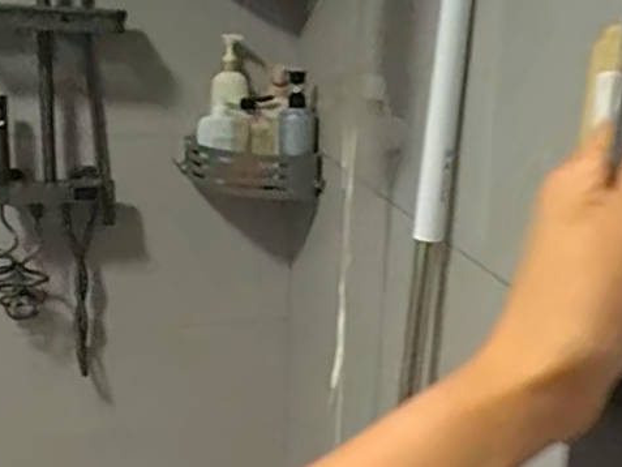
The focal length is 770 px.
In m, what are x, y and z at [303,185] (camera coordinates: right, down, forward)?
(-0.014, -0.084, 1.359)

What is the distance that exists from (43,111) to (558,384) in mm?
1208

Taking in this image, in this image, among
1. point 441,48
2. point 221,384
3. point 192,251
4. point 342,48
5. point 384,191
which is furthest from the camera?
point 221,384

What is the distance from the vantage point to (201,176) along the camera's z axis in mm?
1403

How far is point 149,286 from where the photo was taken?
1.494 m

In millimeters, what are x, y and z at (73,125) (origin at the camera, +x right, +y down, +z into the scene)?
(-475, -215, 1522)

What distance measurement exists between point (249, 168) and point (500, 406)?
1128 mm

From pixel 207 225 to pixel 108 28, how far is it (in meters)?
0.406

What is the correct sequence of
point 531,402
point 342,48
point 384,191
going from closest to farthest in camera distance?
point 531,402 < point 384,191 < point 342,48

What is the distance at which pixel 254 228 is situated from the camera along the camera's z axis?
1457 mm

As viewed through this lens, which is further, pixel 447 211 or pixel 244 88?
pixel 244 88

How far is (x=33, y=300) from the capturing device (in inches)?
54.42

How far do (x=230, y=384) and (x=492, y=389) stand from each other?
151.5cm

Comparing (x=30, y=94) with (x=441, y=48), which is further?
(x=30, y=94)

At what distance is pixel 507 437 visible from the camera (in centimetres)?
24.1

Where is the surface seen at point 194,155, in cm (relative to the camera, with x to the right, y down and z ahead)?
(-21.0, -14.0, 138.2)

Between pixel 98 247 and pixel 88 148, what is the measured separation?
38.2cm

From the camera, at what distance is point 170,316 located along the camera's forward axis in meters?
1.566

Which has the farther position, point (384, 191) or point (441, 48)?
point (384, 191)

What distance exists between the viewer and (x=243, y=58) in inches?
54.11

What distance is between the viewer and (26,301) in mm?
1369

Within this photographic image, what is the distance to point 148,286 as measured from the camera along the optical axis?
4.891 ft

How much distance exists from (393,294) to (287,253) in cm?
47.4
